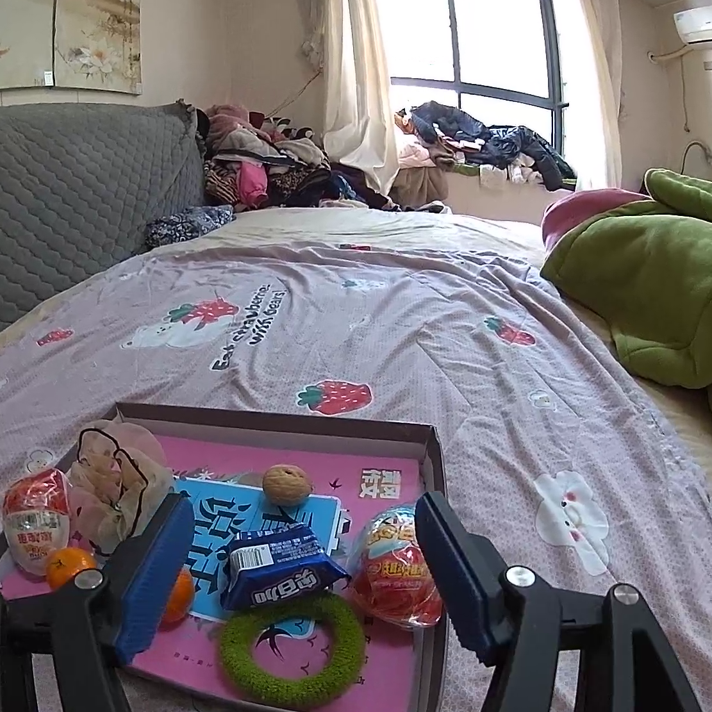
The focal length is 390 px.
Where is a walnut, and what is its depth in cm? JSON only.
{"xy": [287, 484], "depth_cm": 26.3}
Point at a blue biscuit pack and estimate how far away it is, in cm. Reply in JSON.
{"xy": [277, 564], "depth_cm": 19.0}
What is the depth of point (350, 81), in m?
1.780
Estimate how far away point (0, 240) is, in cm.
65.1
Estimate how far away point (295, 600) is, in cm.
19.5
